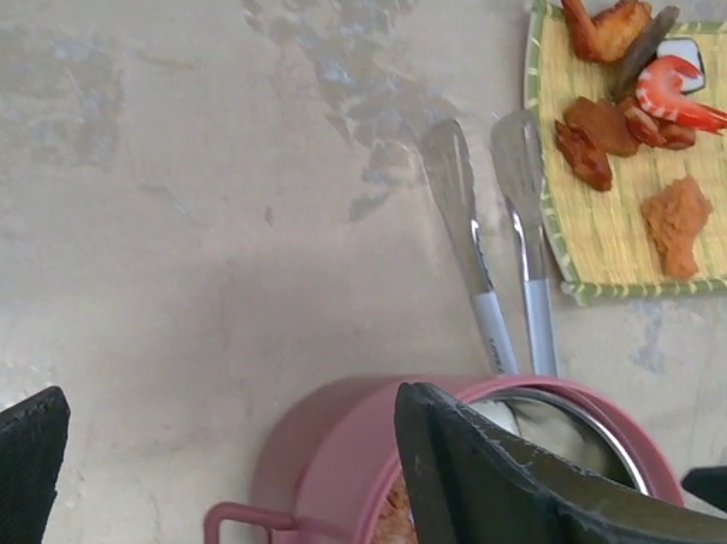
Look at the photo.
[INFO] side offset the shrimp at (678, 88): 11.8 in to the right
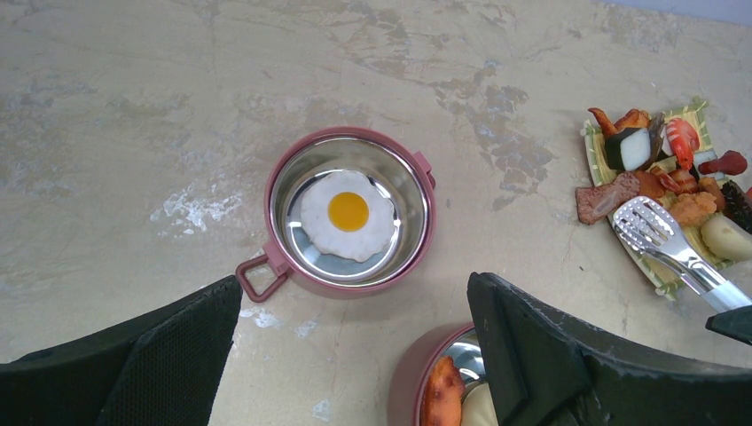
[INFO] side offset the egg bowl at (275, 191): 3.1 in to the left
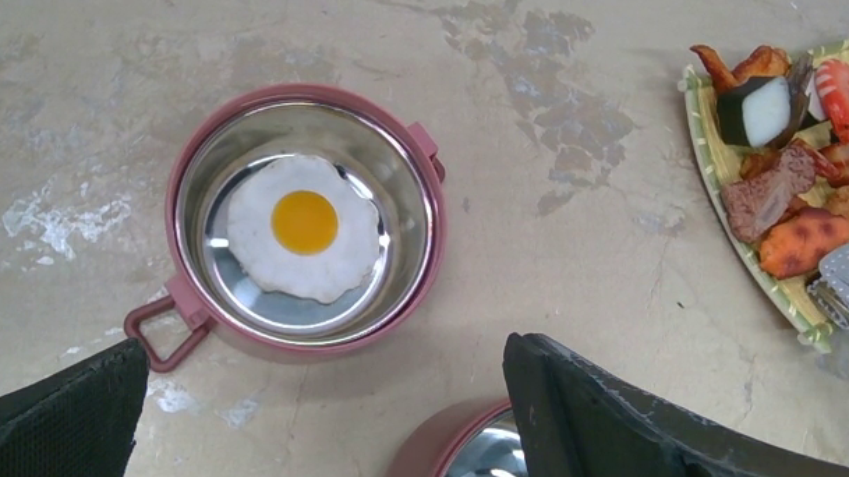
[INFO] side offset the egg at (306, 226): 1.1 in to the left
